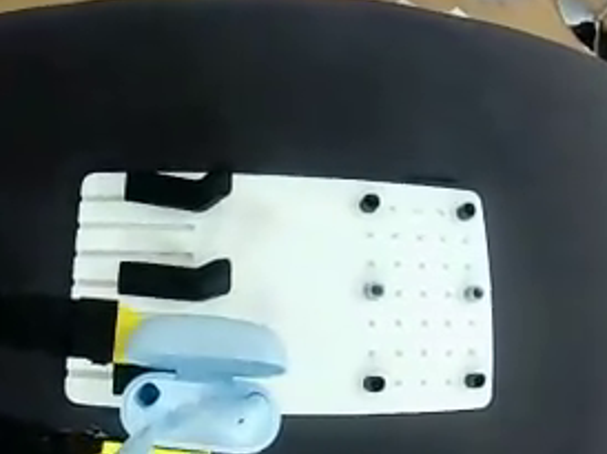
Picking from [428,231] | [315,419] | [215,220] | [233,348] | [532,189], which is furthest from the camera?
[532,189]

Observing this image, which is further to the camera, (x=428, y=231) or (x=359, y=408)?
(x=428, y=231)

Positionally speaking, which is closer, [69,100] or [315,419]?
[315,419]

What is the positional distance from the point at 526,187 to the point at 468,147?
63mm

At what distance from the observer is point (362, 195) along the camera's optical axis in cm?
33.4

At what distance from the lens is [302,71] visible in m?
0.367

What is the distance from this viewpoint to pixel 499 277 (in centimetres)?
34.6

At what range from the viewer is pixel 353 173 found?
345 mm

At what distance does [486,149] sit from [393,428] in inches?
9.32

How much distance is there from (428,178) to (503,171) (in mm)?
80

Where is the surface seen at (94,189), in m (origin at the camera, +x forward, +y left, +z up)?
(0.298, 0.141, 0.028)

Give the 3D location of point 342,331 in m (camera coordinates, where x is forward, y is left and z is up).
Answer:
(0.302, -0.027, -0.066)

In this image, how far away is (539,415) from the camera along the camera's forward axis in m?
0.321

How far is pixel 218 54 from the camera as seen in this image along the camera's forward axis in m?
0.359

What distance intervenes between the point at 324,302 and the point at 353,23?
9.90 inches

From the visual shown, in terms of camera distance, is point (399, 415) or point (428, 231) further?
point (428, 231)

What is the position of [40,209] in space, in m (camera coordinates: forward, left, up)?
(0.293, 0.182, 0.017)

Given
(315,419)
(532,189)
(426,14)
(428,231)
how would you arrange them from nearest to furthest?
1. (315,419)
2. (428,231)
3. (532,189)
4. (426,14)

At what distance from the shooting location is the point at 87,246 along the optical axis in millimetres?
285

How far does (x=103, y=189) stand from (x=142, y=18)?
16.8 centimetres

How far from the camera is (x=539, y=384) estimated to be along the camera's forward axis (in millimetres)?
328

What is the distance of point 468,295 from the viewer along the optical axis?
0.329m

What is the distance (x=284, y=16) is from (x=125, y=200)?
0.732 feet
